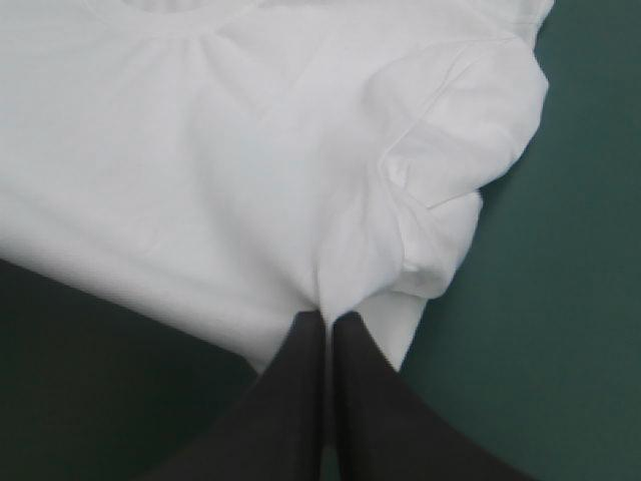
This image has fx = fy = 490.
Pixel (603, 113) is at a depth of 291 mm.
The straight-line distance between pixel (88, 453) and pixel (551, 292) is 249 mm.
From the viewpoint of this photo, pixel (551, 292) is 255 mm away.
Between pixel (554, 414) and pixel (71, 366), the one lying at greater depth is pixel (71, 366).
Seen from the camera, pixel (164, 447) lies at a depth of 249 mm.
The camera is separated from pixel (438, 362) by 249 mm.
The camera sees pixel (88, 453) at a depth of 253 mm.
